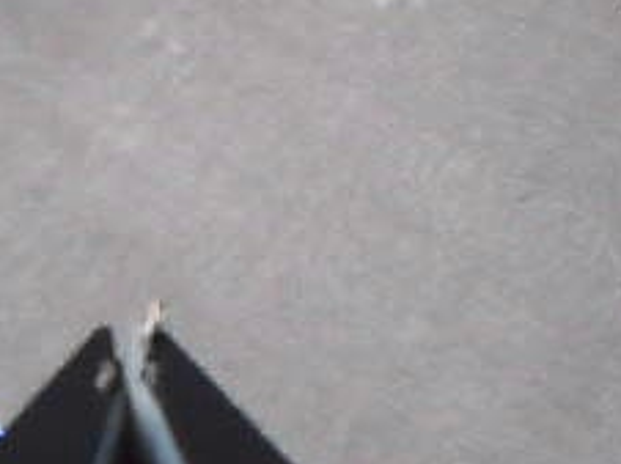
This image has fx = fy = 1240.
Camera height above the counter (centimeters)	43.0
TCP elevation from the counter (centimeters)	30.1
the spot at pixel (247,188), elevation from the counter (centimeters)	0.0
